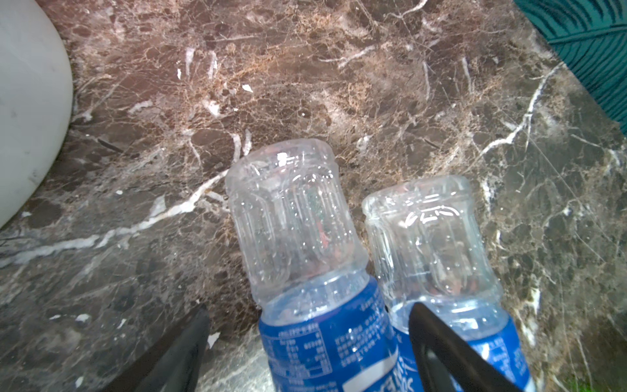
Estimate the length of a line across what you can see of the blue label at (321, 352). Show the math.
True size ≈ 5.7 cm
Edges: (269, 367), (393, 332)
Size in the image = sqrt((393 - 269)^2 + (367 - 332)^2) = 129 px
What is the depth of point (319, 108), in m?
0.184
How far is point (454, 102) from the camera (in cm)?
21.9
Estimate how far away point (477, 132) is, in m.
0.216
